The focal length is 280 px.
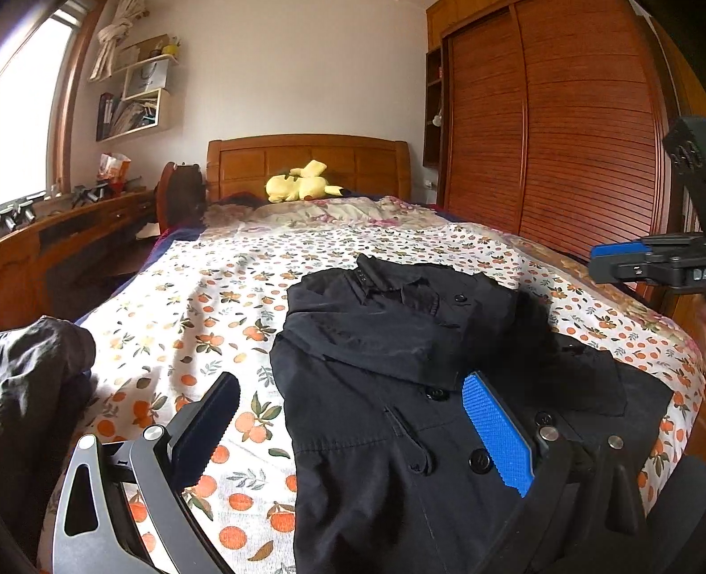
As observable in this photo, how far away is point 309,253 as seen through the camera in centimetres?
83.0

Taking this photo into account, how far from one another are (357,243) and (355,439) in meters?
0.756

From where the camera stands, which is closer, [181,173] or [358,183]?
[181,173]

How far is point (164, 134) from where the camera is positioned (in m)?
1.449

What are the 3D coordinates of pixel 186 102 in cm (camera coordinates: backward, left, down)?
(-140.8, 122.9, -138.4)

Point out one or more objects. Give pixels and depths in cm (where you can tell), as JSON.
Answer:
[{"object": "dark crumpled garment", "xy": [36, 376]}, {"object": "black buttoned coat", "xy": [398, 354], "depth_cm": 34.0}, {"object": "yellow plush toy", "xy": [299, 180], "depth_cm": 165.4}, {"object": "orange-print bedsheet", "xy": [197, 318], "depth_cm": 41.0}, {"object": "wooden headboard", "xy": [308, 153], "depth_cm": 176.4}, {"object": "slatted wardrobe", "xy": [576, 131]}]

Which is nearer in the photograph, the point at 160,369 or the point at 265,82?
the point at 160,369

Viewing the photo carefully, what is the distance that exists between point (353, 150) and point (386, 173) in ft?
1.015

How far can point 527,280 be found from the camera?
2.096 feet

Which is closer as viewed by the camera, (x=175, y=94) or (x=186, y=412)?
(x=186, y=412)

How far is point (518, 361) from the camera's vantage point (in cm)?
30.0

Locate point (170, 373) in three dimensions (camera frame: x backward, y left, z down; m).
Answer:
(-0.273, 0.226, 0.105)

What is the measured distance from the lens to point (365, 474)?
0.629 ft

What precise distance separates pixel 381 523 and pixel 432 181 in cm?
235.7

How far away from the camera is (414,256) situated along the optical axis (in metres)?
0.824

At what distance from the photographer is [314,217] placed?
1437 millimetres

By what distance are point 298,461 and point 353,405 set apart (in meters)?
0.084

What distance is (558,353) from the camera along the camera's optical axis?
0.291m
